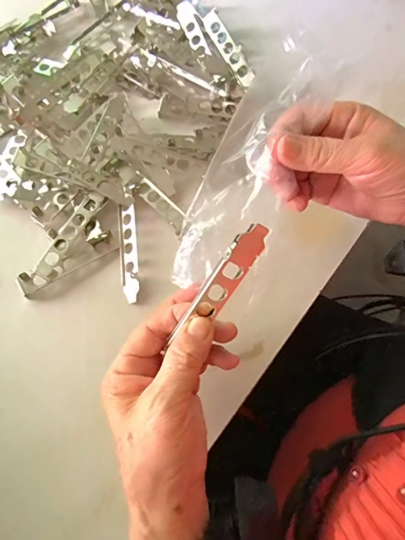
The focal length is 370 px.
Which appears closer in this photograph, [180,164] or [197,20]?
[180,164]

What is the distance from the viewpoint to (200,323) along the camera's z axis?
25.0 centimetres

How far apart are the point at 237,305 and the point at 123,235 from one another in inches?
5.28

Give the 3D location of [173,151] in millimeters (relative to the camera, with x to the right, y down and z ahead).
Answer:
(-30, -126, 389)

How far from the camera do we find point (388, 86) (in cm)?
43.4

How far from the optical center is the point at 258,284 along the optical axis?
359 millimetres

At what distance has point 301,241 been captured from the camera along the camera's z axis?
0.365 metres

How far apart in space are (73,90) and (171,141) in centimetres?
13.1

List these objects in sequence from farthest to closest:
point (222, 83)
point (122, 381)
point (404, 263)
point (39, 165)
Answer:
1. point (222, 83)
2. point (39, 165)
3. point (404, 263)
4. point (122, 381)

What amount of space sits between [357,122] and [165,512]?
0.294m

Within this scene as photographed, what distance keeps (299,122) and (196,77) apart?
20.0cm

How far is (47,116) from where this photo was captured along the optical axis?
0.403m

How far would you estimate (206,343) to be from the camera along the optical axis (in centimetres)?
24.8

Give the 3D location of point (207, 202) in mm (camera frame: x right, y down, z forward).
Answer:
(4, -50, 273)

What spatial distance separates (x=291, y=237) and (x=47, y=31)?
1.279 ft

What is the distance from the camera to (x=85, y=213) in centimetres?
36.8

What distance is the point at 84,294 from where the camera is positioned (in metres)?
0.361

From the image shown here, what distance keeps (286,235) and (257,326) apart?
94 mm

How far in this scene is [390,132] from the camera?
0.255m

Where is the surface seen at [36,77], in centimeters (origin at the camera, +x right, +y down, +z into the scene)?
(-19.2, -22.3, 42.4)

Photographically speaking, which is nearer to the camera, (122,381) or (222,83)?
(122,381)

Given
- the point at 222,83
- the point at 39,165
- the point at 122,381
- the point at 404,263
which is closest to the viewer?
the point at 122,381
